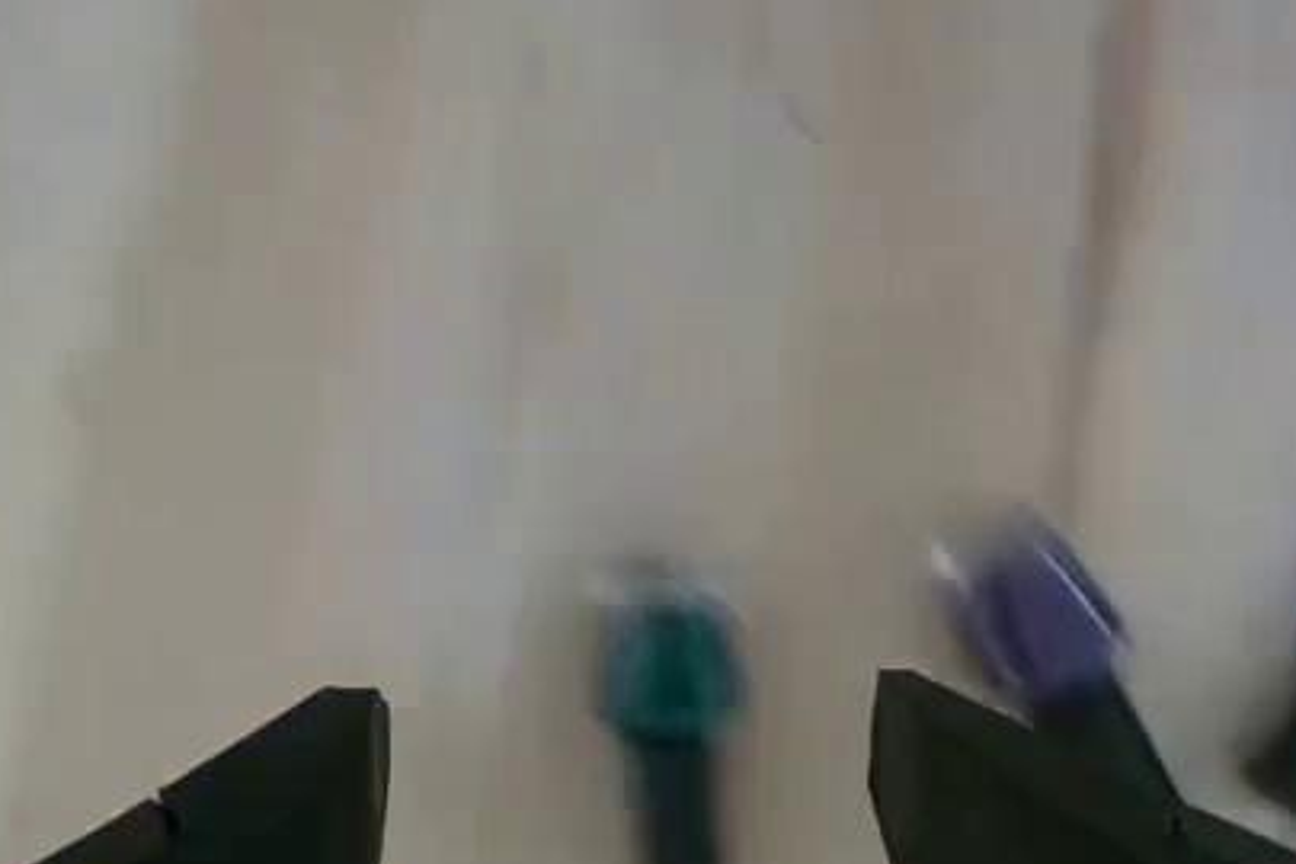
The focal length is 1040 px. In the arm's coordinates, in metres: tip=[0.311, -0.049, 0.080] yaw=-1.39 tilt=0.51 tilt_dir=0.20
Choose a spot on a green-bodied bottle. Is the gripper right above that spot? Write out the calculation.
Green-bodied bottle: pixel (670, 721)
Going straight down, the gripper lands at: (591, 701)
Offset right in the picture ≈ 0.015 m
Offset up in the picture ≈ -0.004 m
Picture right, in the arm's axes = (cos(yaw), sin(yaw)) = (cos(-1.39), sin(-1.39)) = (0.180, -0.984)
Picture up, in the arm's axes = (-sin(yaw), cos(yaw)) = (0.984, 0.180)
Move = offset right × picture right + offset up × picture up = 0.015 × (0.180, -0.984) + (-0.004) × (0.984, 0.180) = (-0.001, -0.015) m
Target = tip + move = (0.311, -0.049) + (-0.001, -0.015) = (0.310, -0.064) m
Length of the move = √((-0.001)² + (-0.015)²) = 0.015 m
Lined up (within 0.02 m)? 0.015 < 0.02, so yes
